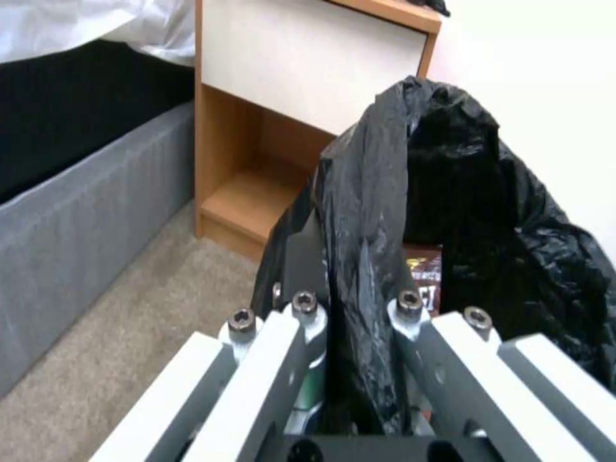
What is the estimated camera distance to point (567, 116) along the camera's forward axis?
0.695 meters

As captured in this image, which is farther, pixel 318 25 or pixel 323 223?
pixel 318 25

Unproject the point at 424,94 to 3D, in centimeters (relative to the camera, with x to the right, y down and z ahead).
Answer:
(5.7, -4.9, 15.1)

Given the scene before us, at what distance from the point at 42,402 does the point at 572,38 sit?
106.7cm

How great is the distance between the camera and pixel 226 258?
696 mm

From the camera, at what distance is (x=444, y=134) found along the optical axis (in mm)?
172

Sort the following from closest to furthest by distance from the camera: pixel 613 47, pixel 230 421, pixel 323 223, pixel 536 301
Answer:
pixel 230 421 < pixel 323 223 < pixel 536 301 < pixel 613 47

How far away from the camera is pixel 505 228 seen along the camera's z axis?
20.3 cm

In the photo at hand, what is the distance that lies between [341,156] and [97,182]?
51.2 centimetres

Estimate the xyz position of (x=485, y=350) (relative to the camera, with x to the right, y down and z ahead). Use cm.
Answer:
(4.3, 2.2, 7.4)

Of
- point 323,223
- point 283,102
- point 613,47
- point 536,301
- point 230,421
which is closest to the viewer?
point 230,421

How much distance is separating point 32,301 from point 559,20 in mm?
1020

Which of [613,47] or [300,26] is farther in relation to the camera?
[613,47]

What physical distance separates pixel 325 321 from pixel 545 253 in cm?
18.1

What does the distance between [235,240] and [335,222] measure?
0.615 metres

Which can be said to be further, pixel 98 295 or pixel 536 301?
pixel 98 295

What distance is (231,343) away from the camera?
90 mm

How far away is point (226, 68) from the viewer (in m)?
0.548

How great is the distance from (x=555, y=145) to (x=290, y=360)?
88.5 centimetres

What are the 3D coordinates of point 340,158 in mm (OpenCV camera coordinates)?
(14, -22, 126)

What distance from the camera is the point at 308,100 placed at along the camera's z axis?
1.715ft

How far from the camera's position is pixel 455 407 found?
0.248 feet

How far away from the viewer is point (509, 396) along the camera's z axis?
63 mm
